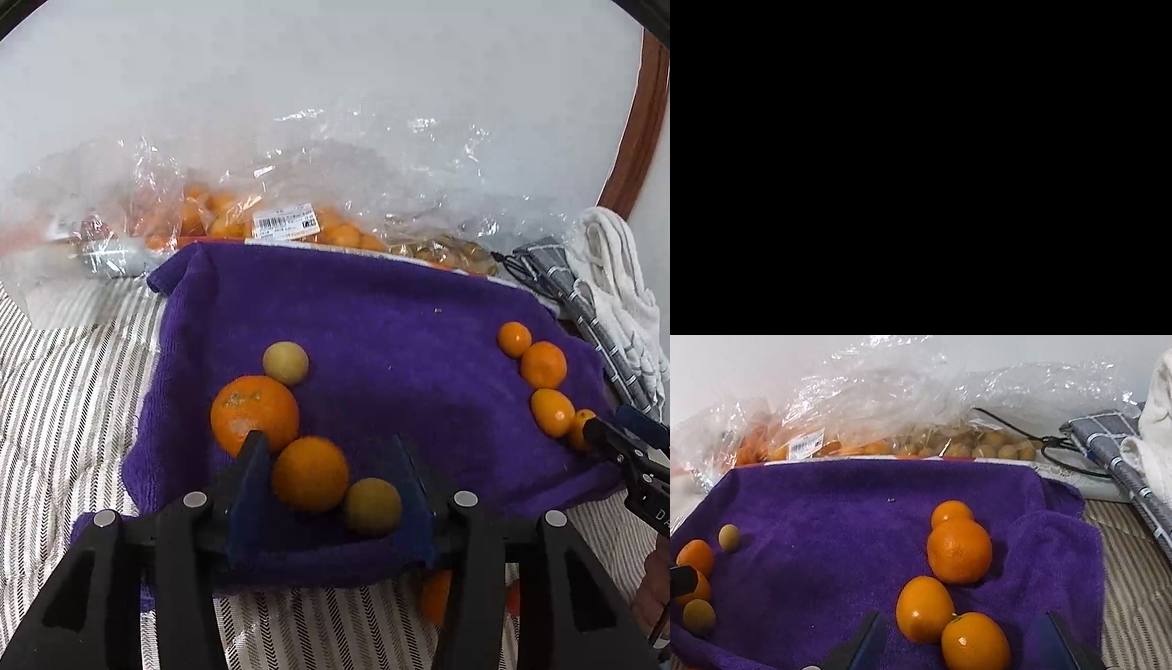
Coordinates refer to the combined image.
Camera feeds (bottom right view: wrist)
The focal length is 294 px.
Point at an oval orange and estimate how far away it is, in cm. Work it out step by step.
Pixel: (975, 647)
Endpoints: (945, 664), (1005, 634)
Size in pixels = √((1005 - 945)² + (664 - 634)²) = 67 px
Actual size ≈ 3.1 cm
Distance from the camera = focal length × actual size / size in pixels = 294 × 3.1 / 67 = 13.6 cm
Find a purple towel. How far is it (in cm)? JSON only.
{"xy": [843, 545], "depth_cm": 21.5}
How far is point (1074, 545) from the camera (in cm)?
16.5
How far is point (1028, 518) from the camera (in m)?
0.189
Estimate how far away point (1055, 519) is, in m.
0.174
